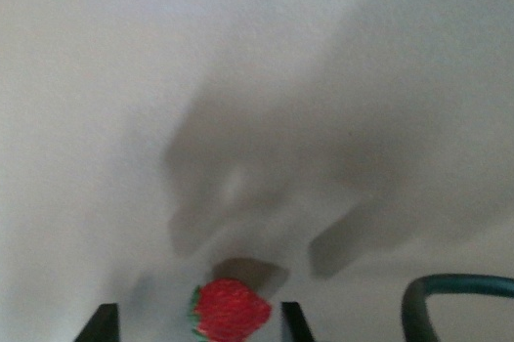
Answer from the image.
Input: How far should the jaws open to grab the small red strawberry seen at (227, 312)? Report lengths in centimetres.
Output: 3.3 cm
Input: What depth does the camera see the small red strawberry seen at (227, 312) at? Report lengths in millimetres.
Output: 169 mm
